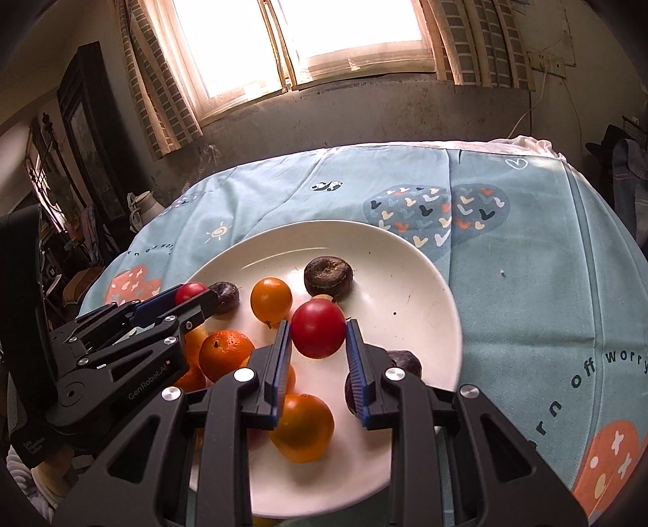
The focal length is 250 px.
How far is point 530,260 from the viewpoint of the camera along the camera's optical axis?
162 mm

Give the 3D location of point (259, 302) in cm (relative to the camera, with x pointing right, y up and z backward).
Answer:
(-4.9, -3.0, -19.5)

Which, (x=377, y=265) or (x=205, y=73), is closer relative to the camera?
(x=377, y=265)

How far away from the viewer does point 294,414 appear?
11.2 cm

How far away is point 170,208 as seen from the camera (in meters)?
0.529

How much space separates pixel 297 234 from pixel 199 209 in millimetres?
269

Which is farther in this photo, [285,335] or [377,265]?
[377,265]

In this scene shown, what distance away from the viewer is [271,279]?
0.662ft

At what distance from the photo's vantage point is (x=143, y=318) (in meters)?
0.145

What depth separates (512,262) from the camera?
0.557 ft

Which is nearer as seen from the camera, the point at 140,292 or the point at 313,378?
the point at 313,378

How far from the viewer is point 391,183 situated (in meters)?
0.322

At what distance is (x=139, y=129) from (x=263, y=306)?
154.4cm

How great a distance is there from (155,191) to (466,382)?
1.743 m

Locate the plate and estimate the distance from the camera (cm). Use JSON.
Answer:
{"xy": [405, 284], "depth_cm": 19.1}

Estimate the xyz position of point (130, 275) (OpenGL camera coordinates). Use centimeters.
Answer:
(-32.7, -1.9, -33.7)

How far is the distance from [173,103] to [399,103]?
3.090ft

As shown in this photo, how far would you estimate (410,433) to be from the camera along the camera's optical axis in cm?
4.8
